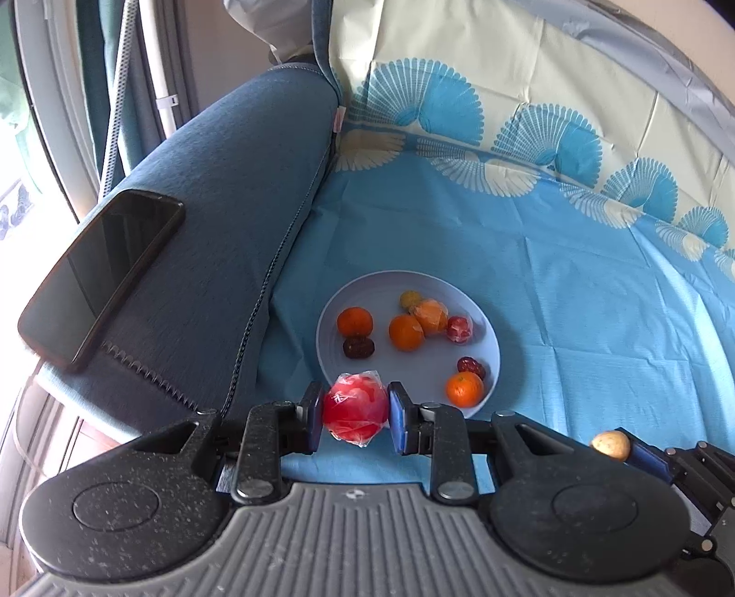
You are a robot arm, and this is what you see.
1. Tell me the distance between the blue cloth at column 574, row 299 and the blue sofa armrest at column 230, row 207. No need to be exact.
48 cm.
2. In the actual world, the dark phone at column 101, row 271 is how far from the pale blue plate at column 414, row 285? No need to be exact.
33 cm.
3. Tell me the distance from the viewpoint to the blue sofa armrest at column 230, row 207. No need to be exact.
30 cm.
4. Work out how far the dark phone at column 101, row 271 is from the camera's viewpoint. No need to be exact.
19 cm.
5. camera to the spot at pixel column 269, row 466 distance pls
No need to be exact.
7 cm.
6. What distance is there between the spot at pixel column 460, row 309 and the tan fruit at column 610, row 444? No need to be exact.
26 cm.
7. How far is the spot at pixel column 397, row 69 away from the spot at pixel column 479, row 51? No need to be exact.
17 cm.
